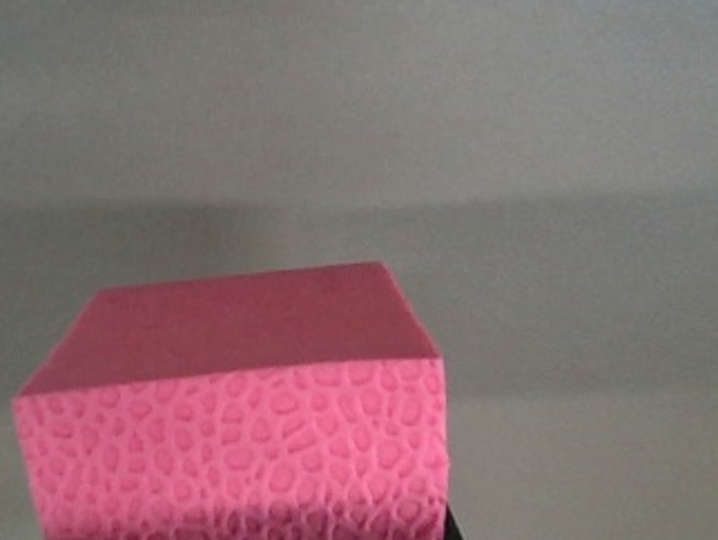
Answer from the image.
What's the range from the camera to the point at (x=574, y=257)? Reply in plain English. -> Seen from the camera, the point at (x=574, y=257) lies at a depth of 0.253 m.
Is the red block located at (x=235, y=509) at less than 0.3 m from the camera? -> Yes.
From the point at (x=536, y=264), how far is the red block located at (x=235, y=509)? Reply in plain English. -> The vector from the point at (x=536, y=264) to the red block located at (x=235, y=509) has a length of 0.153 m.
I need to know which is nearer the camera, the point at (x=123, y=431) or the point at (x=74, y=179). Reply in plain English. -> Comparing the point at (x=123, y=431) and the point at (x=74, y=179), the smaller distance from the camera belongs to the point at (x=123, y=431).
